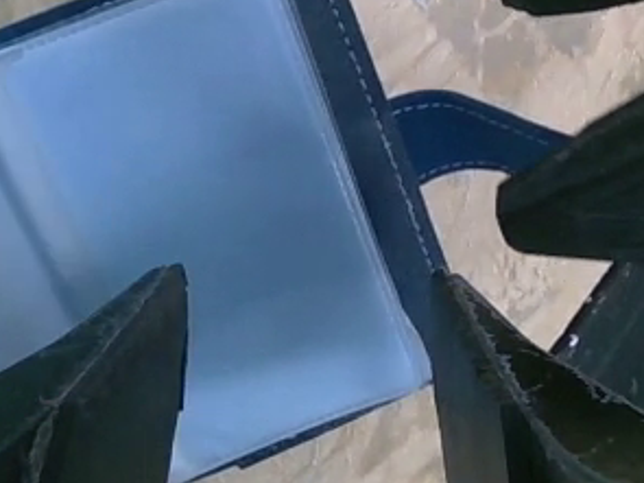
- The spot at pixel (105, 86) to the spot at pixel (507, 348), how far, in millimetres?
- Roughly 89 mm
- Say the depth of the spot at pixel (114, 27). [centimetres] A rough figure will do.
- Roughly 15 cm
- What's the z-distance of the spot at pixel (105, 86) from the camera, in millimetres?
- Roughly 154 mm
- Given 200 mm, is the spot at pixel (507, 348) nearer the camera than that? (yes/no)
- Yes
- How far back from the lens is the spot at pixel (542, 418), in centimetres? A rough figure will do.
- Roughly 9 cm
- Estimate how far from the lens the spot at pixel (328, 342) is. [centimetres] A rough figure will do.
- Roughly 17 cm
